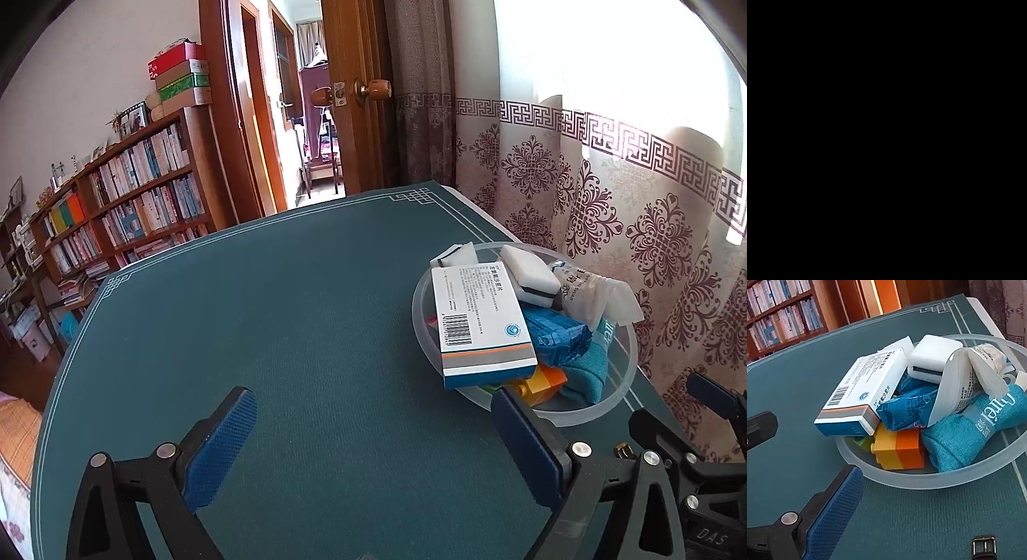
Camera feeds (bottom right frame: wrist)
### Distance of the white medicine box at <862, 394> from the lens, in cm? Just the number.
21.9

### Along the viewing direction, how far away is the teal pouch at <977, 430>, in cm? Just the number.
17.7

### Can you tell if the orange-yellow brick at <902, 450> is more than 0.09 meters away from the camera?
Yes.

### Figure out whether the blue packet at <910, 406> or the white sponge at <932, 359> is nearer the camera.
blue packet

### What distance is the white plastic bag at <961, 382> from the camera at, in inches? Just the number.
7.2

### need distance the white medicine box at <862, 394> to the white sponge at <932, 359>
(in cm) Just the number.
7.3

